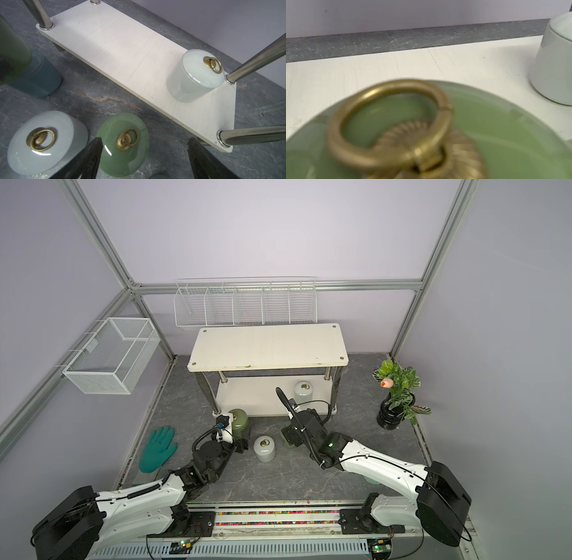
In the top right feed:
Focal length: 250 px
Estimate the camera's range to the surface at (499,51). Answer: About 38.2 cm
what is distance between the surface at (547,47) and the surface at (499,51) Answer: About 10.7 cm
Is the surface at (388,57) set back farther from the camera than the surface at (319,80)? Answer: Yep
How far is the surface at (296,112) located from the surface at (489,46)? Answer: About 28.5 cm
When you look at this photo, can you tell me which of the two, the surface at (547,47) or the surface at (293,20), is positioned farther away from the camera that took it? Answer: The surface at (293,20)
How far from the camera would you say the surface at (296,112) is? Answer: About 25.3 cm
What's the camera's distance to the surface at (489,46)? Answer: About 39.1 cm
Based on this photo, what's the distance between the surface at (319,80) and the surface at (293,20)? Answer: About 29.3 cm
